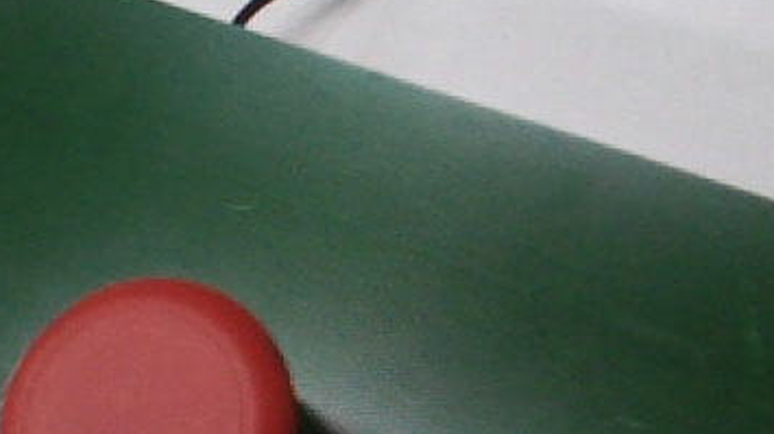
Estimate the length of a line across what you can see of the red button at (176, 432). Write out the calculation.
Actual span ≈ 3.4 cm
Endpoints: (1, 432), (295, 432)
Apparent span = 295 - 1 = 294 px
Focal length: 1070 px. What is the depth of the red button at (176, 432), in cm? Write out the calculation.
Distance = focal length × actual span / apparent span = 1070 × 3.4 / 294 = 12.4 cm
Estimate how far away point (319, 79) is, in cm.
22.2
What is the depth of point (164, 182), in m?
0.222
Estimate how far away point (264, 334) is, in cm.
12.6
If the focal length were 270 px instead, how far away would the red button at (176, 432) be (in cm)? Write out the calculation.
Distance = focal length × actual span / apparent span = 270 × 3.4 / 294 = 3.1 cm
